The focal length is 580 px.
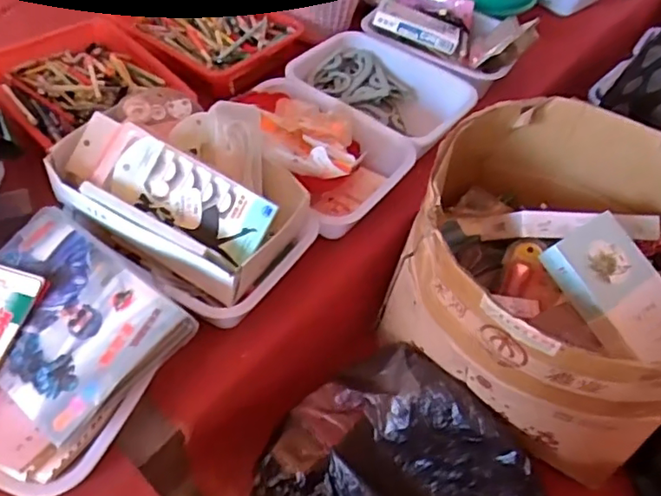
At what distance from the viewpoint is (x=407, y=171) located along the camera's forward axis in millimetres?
843

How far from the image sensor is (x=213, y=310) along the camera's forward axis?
67.2cm

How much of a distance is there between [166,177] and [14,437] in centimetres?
30.7

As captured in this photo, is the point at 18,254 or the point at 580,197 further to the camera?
the point at 580,197

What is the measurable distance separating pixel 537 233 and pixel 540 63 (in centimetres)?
57.9

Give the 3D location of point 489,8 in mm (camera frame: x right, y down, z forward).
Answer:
(319, -481, 1154)

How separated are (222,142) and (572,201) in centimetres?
53.6

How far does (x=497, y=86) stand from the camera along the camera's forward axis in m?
1.137

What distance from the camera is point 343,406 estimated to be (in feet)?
2.554

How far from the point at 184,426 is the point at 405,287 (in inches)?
12.94

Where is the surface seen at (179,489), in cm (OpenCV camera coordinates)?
(-18.0, 28.8, 68.6)

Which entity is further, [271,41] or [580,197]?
[271,41]

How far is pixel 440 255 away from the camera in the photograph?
65.2cm

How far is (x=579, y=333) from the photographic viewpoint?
2.271 feet

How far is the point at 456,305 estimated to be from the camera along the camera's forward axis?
25.67 inches

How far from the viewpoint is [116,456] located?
0.600 meters

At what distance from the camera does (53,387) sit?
55.5 centimetres

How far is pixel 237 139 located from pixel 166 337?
0.903 feet

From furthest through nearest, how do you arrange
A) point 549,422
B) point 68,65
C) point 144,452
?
point 68,65
point 549,422
point 144,452

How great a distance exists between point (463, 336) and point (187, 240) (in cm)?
33.5

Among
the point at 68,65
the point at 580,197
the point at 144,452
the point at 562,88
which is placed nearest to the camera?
the point at 144,452

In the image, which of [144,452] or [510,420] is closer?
[144,452]

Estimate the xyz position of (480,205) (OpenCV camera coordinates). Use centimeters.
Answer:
(23.8, -6.7, 91.7)
